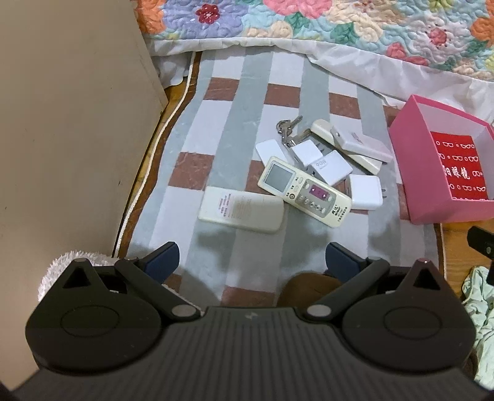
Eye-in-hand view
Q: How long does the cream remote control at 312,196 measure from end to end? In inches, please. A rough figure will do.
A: 6 inches
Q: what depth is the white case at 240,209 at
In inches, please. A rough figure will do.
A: 13 inches
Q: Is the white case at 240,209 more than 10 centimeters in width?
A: no
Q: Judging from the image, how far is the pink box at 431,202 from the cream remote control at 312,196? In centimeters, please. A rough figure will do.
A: 19 centimeters
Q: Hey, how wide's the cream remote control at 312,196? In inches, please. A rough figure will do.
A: 2 inches
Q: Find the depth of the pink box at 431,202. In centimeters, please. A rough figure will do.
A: 27 centimeters
